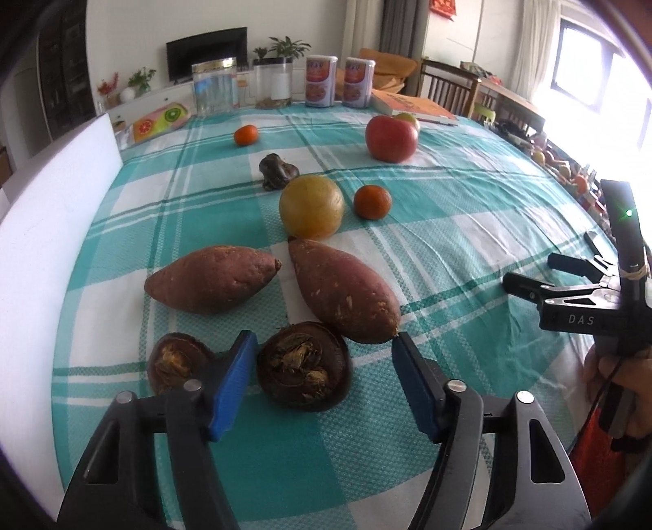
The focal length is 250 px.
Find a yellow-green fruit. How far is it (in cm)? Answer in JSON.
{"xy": [311, 205], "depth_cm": 16.0}
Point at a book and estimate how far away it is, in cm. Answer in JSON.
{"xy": [388, 104], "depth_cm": 44.4}
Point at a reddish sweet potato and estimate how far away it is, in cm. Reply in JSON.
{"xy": [209, 280], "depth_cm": 12.5}
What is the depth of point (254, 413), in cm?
11.1
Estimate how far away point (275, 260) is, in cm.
14.2
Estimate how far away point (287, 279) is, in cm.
16.7
